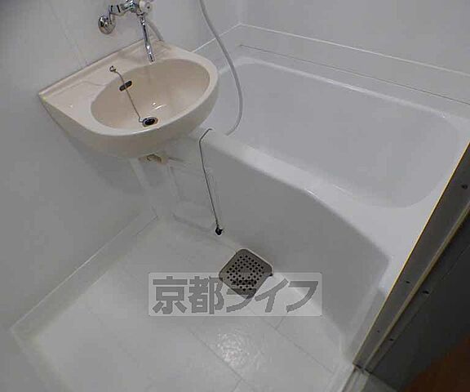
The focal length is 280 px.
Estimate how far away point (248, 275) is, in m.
1.161
